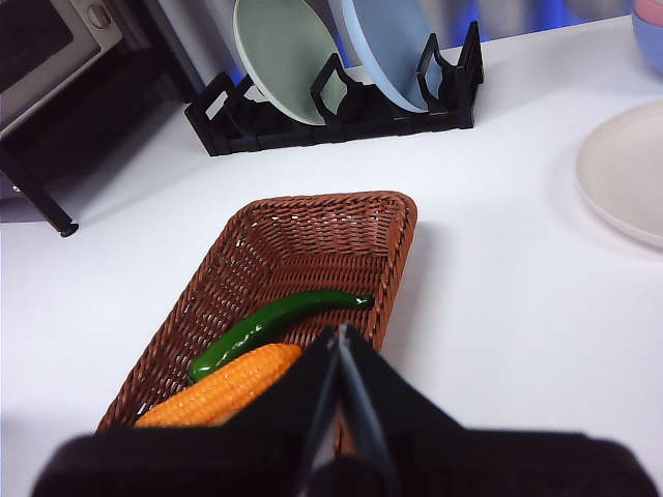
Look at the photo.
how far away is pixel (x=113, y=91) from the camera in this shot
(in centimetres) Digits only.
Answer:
74.7
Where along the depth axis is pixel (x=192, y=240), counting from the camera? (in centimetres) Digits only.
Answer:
58.3
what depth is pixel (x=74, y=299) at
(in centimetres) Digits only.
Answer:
57.1
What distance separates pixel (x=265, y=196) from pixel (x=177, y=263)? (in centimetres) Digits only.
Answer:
13.8
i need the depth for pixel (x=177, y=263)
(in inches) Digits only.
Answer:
21.9
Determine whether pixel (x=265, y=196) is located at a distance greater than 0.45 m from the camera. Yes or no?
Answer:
yes
